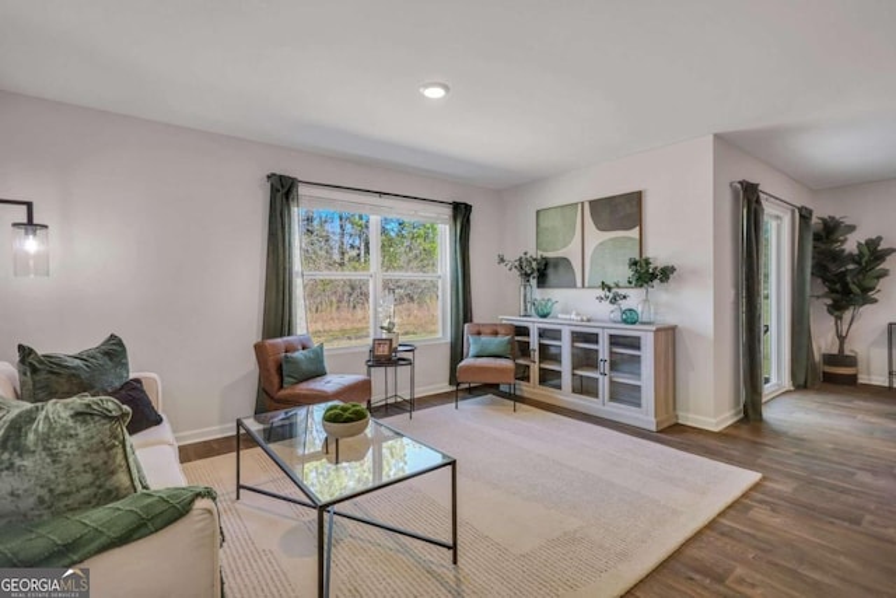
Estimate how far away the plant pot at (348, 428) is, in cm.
207.0
